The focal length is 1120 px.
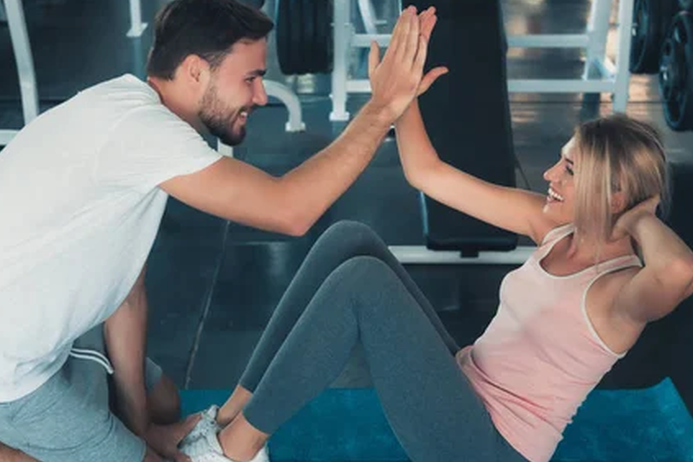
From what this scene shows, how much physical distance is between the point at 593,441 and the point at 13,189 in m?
1.27

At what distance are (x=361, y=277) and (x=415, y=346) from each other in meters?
0.14

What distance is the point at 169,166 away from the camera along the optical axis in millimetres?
1713

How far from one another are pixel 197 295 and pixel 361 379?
641 mm

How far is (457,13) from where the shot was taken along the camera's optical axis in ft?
11.5

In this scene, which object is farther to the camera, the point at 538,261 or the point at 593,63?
the point at 593,63

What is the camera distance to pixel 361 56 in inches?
204

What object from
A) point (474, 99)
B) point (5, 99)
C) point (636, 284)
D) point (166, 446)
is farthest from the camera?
point (5, 99)

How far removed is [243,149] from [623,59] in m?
1.49

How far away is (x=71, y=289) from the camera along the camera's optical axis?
177 centimetres

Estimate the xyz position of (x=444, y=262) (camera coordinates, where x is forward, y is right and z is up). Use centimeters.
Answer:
(328, 29, -9)

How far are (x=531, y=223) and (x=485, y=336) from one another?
224 mm

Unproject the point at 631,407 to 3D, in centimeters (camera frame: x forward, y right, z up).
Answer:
(246, 62, -38)

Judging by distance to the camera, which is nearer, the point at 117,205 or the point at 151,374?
the point at 117,205

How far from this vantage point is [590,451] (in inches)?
89.8

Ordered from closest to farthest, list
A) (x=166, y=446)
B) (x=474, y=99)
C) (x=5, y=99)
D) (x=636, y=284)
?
(x=636, y=284) → (x=166, y=446) → (x=474, y=99) → (x=5, y=99)

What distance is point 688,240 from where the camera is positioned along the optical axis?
11.3 feet

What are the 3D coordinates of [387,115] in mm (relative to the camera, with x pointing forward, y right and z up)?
(1867, 68, 192)

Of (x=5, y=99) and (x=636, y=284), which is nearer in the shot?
(x=636, y=284)

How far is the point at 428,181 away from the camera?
2.04 m

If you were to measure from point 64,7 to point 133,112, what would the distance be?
460 cm

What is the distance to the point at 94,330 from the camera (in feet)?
6.88

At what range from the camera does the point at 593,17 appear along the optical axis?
15.5 ft
